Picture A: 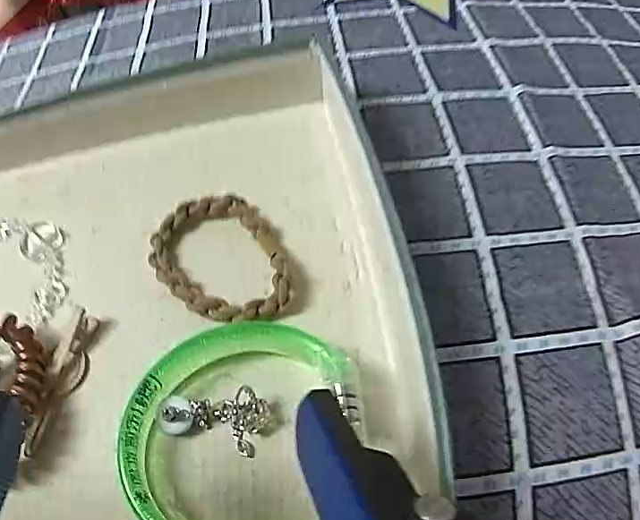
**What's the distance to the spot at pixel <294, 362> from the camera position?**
Approx. 0.176 m.

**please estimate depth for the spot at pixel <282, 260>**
Approx. 0.194 m.

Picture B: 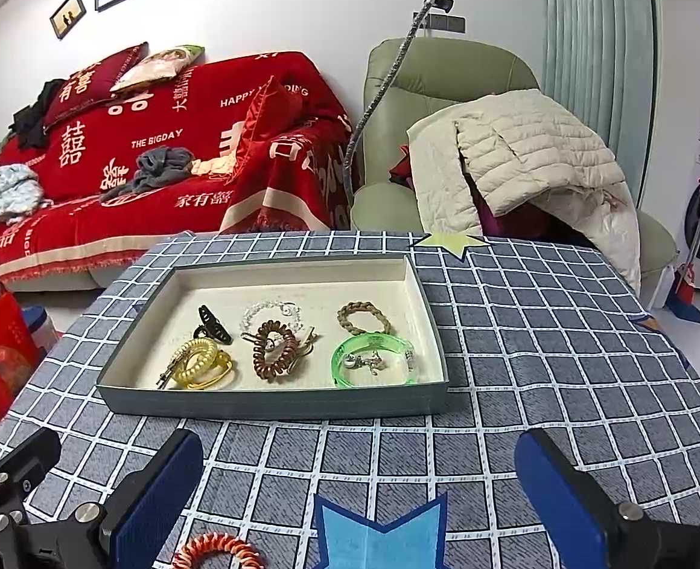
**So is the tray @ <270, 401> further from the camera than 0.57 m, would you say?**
No.

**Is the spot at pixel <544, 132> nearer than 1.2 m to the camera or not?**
Yes.

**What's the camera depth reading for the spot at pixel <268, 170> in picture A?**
Approx. 0.231 m.

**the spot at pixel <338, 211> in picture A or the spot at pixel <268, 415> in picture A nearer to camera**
The spot at pixel <268, 415> in picture A.

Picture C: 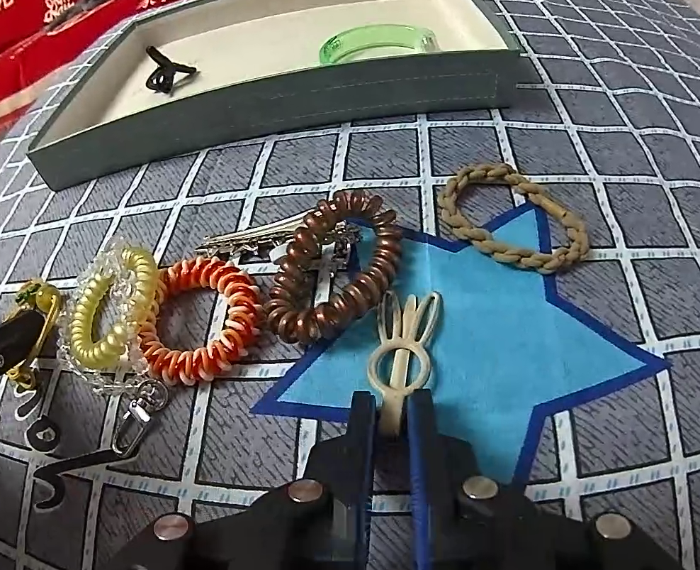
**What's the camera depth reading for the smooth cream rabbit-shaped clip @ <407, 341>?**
Approx. 0.141 m.

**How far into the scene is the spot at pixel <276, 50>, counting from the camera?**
Approx. 0.286 m.

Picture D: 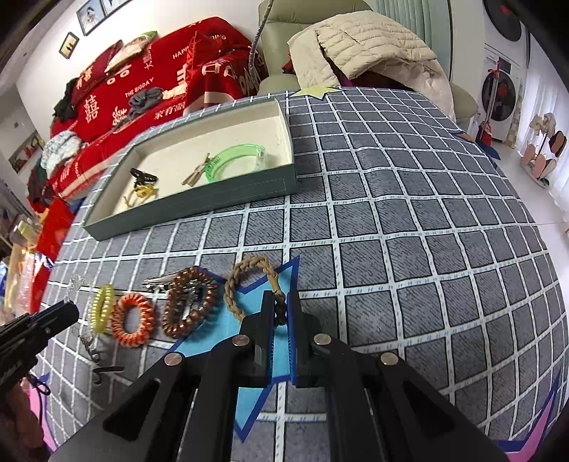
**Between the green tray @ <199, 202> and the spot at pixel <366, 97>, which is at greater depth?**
The spot at pixel <366, 97>.

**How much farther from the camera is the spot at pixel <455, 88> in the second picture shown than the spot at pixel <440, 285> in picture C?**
1.092 m.

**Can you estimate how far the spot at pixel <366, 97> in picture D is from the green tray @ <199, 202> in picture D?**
Approx. 0.383 m.

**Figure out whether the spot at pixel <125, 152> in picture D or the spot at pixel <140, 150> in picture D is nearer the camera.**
The spot at pixel <140, 150> in picture D.

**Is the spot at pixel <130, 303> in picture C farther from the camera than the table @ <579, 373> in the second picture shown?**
No.

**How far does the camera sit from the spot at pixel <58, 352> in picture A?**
Approx. 0.177 m.

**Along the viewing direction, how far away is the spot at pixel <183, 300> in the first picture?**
Approx. 0.190 m.

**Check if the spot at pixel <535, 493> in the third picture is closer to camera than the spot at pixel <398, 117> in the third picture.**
Yes.

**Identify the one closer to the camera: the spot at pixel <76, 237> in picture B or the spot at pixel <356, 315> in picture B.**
The spot at pixel <356, 315> in picture B.

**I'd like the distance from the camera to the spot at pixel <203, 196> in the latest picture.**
Approx. 0.200 m.

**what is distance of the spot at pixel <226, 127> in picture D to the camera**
Approx. 0.335 m.

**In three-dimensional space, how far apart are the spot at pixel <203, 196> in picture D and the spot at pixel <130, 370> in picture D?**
Approx. 0.179 m.

